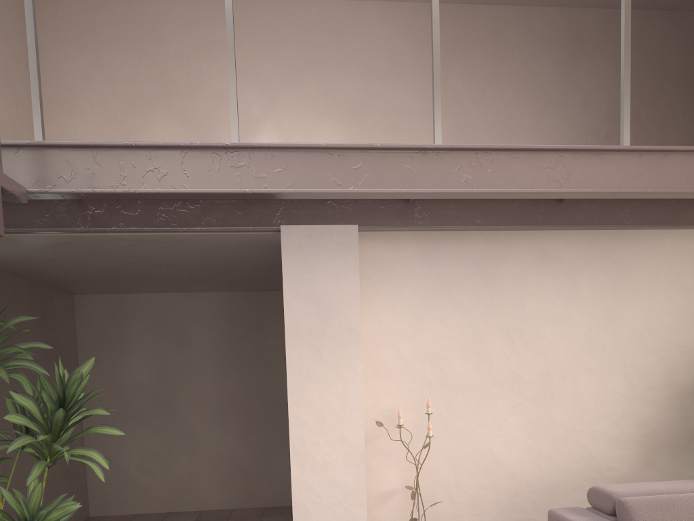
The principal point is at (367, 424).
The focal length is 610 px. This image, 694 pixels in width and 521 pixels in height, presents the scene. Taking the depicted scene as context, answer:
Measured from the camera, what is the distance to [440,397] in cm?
349

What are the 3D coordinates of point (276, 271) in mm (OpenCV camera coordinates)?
(-679, -1139, 4553)

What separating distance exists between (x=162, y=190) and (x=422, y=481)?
2.00 m

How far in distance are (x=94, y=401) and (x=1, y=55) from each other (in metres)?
2.70

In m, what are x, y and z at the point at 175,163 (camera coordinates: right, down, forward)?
(-0.80, -1.09, 2.56)

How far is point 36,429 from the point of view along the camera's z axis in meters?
2.88

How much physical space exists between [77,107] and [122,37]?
0.65m

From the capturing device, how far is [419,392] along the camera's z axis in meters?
3.48

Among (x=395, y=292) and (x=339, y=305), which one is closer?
(x=339, y=305)

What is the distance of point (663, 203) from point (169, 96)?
3.80 meters

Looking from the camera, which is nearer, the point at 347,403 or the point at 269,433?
the point at 347,403

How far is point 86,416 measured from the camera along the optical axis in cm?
297

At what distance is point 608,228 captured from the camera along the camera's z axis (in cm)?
349

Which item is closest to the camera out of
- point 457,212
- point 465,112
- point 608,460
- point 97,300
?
point 457,212

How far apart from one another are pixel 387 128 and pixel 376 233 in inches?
87.7

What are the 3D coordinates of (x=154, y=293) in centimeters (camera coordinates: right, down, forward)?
(-194, -119, 558)

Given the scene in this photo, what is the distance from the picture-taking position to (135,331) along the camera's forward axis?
5588mm

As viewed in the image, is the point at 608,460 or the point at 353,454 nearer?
the point at 353,454

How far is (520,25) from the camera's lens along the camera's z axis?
16.9ft

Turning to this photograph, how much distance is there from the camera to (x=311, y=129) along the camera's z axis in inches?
198

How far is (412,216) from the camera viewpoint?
337 cm

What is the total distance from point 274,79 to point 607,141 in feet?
9.43

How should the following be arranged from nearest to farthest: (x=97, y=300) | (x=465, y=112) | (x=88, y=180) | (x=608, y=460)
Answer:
(x=88, y=180), (x=608, y=460), (x=465, y=112), (x=97, y=300)
